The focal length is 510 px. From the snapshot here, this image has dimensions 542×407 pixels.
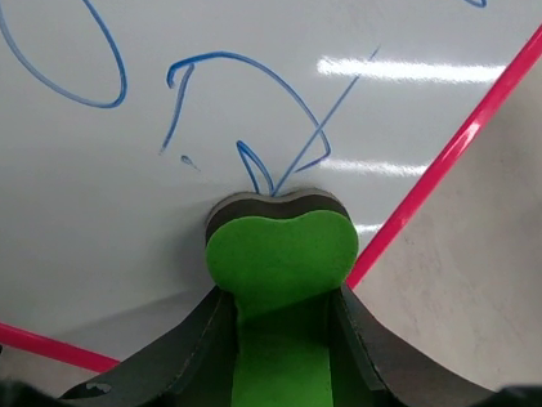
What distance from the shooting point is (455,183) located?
0.947 ft

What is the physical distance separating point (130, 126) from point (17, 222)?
37 mm

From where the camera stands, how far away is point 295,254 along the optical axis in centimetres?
12.9

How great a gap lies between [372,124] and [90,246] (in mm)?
82

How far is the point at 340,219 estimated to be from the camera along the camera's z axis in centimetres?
12.8

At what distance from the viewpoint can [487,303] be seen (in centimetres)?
28.5

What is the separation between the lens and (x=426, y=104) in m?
0.14

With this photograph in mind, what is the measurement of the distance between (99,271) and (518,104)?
31.0cm

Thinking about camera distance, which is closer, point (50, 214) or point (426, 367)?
point (426, 367)

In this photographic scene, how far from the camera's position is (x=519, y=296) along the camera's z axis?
0.30m

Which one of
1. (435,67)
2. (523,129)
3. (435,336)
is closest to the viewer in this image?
(435,67)

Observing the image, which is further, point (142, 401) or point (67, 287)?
point (67, 287)

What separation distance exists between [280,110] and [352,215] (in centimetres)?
3.8

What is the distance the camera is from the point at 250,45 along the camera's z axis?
0.12 meters

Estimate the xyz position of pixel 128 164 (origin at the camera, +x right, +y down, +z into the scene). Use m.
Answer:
(-0.036, -0.010, 0.128)

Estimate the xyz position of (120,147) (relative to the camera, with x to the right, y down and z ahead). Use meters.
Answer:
(-0.037, -0.014, 0.126)

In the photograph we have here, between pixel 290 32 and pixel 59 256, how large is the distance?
0.08 m

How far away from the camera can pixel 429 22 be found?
0.424ft

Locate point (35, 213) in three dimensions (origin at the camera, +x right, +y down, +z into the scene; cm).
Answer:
(-5.9, 0.3, 12.7)

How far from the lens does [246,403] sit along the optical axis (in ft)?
0.49

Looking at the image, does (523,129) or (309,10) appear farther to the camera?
(523,129)

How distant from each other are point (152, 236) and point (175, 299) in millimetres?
21

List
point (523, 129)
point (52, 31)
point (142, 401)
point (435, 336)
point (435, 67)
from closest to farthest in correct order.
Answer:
point (142, 401), point (52, 31), point (435, 67), point (435, 336), point (523, 129)
